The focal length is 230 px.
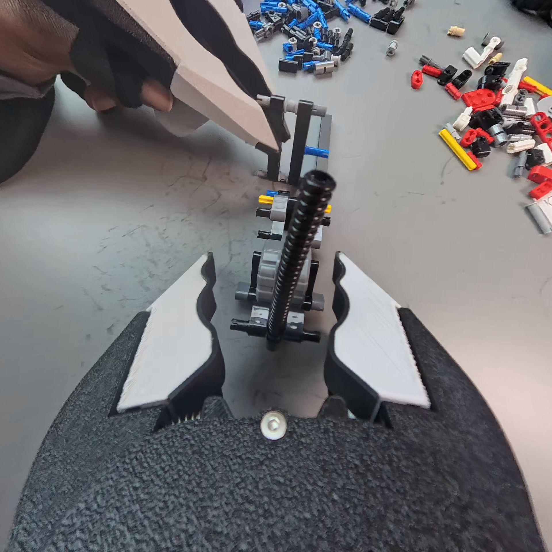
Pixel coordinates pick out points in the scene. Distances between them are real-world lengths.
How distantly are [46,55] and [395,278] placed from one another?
0.762 ft

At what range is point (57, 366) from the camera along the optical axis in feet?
0.48

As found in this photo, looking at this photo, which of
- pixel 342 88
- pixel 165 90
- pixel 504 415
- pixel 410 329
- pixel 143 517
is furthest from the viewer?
pixel 342 88

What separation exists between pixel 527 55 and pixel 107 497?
0.38m

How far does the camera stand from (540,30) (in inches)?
8.35

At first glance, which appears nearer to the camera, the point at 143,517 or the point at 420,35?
the point at 143,517

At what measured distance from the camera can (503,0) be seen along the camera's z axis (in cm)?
22.1

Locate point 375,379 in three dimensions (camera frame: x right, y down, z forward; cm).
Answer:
(2.8, 2.9, 6.5)

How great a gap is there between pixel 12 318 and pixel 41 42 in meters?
0.16

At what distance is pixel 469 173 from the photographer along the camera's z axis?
0.18m

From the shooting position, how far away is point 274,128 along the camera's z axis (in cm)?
14.0

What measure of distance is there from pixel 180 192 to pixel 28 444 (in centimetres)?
18.2

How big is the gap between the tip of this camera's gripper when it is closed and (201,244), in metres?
0.06

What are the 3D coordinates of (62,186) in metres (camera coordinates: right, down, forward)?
(-0.161, -0.067, 0.175)

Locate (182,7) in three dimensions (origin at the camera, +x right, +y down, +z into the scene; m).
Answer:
(-0.048, -0.137, 0.118)

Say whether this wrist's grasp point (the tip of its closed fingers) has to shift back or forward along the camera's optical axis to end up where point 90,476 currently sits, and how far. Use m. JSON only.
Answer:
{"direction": "back", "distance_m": 0.106}

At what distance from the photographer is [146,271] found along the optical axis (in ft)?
0.53

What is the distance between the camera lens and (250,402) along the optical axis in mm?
142

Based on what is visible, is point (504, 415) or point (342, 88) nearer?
point (504, 415)

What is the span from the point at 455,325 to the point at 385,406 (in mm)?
130

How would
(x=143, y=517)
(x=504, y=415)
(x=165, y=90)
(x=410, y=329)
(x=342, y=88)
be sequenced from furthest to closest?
(x=342, y=88), (x=504, y=415), (x=165, y=90), (x=410, y=329), (x=143, y=517)

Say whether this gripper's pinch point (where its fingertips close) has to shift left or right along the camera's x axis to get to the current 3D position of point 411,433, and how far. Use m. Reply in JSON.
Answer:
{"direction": "right", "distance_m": 0.031}

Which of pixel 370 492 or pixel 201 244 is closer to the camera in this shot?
pixel 370 492

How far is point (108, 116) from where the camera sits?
18.9 cm

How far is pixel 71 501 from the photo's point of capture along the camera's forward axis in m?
0.04

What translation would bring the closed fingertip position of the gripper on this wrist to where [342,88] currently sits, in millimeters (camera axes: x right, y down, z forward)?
(57, -145, 45)

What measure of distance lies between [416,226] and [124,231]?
21.2 centimetres
